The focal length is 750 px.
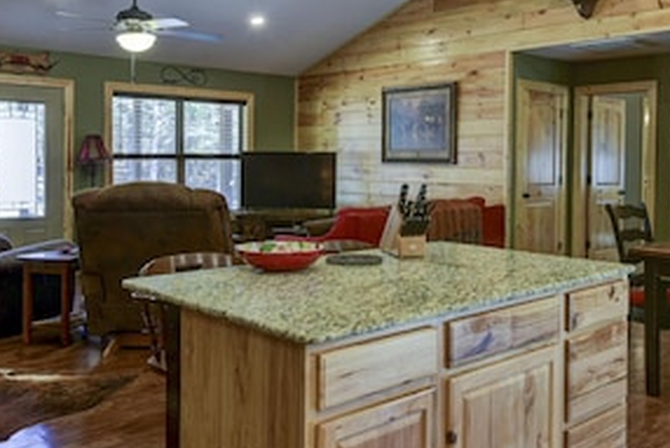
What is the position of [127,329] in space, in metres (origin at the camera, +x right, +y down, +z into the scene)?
(-1.33, 0.67, 5.02)

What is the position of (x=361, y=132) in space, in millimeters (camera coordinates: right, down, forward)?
(328, -1066, 8602)

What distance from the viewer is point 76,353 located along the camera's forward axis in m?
4.99

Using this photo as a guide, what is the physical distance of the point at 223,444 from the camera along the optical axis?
193cm

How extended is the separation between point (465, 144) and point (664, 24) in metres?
2.29

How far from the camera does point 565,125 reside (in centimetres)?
790

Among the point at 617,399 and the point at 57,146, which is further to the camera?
the point at 57,146

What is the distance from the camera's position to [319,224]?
6.97 meters

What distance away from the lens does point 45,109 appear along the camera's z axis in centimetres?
775

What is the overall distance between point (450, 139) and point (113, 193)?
12.6 feet

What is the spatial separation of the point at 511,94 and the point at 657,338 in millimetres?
3635

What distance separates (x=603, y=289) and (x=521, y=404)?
586 mm

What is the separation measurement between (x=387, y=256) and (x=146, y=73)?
20.4ft

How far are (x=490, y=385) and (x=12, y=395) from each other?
296cm

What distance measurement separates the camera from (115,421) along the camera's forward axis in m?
3.76

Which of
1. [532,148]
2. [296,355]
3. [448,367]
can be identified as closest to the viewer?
[296,355]

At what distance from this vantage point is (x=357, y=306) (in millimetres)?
1950

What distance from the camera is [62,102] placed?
7.82m

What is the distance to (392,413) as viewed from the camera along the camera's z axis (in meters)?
1.89

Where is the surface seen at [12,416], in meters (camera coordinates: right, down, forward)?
(-1.56, 0.93, 3.84)

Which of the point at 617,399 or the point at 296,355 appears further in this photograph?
the point at 617,399

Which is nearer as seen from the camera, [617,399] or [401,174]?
[617,399]

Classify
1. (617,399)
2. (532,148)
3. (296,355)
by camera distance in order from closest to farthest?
1. (296,355)
2. (617,399)
3. (532,148)
